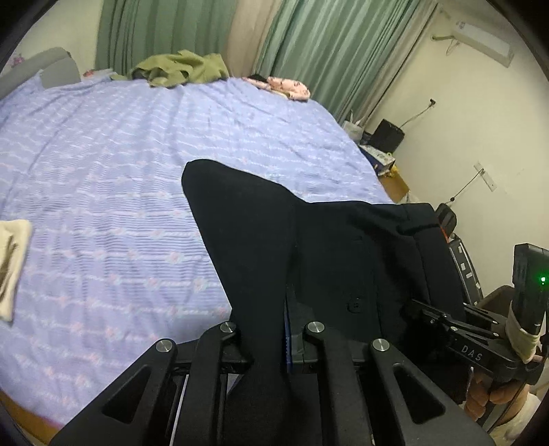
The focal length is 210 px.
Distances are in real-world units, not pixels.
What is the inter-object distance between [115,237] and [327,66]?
2.35 m

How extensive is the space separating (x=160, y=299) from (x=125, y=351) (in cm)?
11.6

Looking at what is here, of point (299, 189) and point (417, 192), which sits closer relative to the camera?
point (299, 189)

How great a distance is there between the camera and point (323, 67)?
1638 millimetres

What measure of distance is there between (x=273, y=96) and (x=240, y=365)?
50.43 inches

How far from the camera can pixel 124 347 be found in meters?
0.24

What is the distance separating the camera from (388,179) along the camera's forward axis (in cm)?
212.0

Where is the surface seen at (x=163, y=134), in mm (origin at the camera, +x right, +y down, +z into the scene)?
(-329, -299, 527)

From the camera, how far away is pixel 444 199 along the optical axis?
159.3 cm

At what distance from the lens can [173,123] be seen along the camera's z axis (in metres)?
0.57

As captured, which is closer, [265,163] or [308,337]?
[308,337]

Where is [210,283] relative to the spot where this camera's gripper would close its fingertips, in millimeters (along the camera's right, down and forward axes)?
(-108, 55, 225)

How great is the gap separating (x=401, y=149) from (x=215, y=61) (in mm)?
2260

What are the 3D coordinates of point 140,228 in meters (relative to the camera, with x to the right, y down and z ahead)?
(-0.263, -0.010, 0.363)

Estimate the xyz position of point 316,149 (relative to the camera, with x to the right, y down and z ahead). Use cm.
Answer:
(17.6, -32.9, 76.9)

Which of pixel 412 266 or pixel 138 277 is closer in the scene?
pixel 412 266

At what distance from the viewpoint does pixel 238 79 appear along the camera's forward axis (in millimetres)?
1082

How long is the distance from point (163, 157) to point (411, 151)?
8.411 feet

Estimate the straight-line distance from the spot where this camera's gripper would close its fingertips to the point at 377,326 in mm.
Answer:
125

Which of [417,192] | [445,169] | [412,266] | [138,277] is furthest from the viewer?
[417,192]

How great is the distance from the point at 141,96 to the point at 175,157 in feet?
1.86

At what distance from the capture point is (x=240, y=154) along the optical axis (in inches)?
22.85

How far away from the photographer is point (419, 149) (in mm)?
1848

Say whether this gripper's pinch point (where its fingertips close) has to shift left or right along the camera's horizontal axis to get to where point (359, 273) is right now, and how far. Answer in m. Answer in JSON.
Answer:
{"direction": "right", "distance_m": 0.089}

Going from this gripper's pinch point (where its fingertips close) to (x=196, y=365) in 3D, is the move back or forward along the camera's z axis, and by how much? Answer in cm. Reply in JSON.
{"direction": "back", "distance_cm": 7.3}

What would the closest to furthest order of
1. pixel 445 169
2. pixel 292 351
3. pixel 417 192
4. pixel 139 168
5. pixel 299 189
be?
pixel 292 351 → pixel 139 168 → pixel 299 189 → pixel 445 169 → pixel 417 192

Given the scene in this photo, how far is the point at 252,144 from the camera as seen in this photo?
2.063 feet
